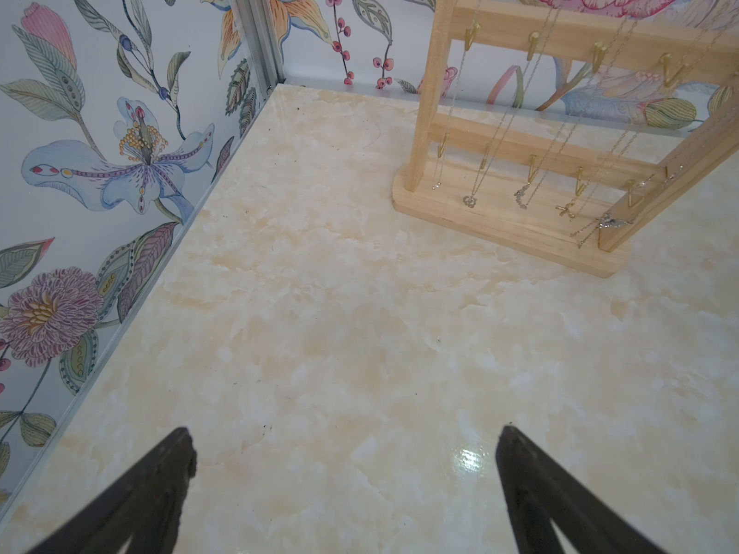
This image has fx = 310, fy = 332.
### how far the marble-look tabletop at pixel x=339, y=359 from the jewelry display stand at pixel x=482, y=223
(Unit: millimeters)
213

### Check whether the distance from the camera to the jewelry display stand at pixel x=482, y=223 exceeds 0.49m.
no

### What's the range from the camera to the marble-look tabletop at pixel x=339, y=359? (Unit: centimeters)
29.4

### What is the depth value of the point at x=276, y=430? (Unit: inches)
10.4

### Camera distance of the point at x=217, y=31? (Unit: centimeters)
40.9

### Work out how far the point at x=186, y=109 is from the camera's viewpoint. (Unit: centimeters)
38.7

